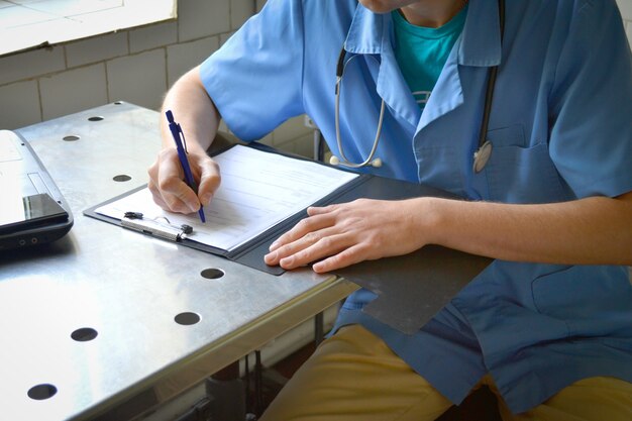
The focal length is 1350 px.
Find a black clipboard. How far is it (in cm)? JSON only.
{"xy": [381, 277], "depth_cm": 144.3}
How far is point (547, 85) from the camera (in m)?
1.613
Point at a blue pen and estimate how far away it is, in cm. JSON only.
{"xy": [183, 155], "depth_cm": 157.0}
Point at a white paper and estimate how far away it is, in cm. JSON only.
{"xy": [244, 196], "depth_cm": 160.1}
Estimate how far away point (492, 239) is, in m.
1.519
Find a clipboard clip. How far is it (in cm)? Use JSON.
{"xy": [155, 226], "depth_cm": 152.0}
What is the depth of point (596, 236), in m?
1.551
